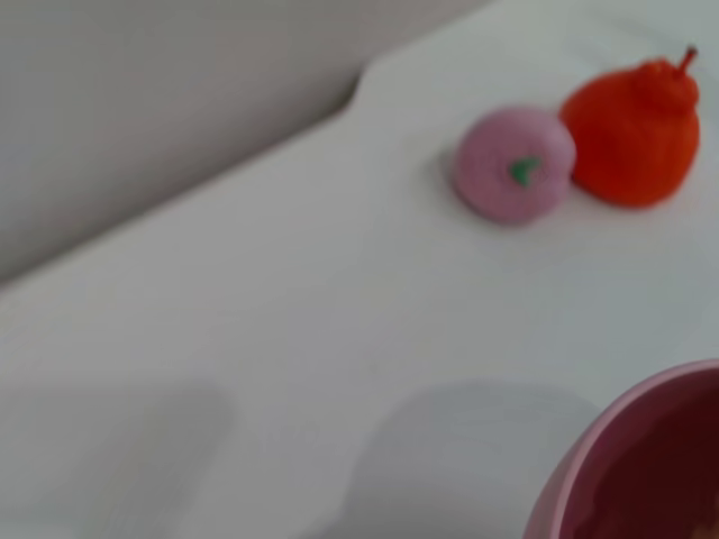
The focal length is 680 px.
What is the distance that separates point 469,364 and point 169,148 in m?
0.187

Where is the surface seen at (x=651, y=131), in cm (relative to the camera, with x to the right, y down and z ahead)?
(16.5, -7.8, 38.1)

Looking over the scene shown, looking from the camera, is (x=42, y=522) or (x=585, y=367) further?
(x=585, y=367)

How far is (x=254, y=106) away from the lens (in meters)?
0.382

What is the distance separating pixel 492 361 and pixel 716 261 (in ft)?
0.541

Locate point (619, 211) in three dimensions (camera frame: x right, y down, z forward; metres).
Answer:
(0.156, -0.035, 0.403)

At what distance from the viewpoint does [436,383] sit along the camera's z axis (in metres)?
0.314

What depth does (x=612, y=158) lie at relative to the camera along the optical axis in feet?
1.282

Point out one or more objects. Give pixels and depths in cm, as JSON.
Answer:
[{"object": "toy", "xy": [636, 133], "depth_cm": 38.2}, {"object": "ball", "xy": [513, 164], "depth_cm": 36.1}]

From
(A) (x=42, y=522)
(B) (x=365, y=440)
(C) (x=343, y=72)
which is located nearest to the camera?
(A) (x=42, y=522)

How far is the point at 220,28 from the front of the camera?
31.9 centimetres

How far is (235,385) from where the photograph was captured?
29.4 centimetres

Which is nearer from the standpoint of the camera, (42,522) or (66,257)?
(42,522)

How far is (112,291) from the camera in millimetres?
308

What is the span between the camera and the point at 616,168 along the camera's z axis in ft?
1.285

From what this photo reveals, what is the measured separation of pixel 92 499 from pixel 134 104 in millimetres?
171

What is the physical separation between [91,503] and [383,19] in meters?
0.309

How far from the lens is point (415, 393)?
1.014ft
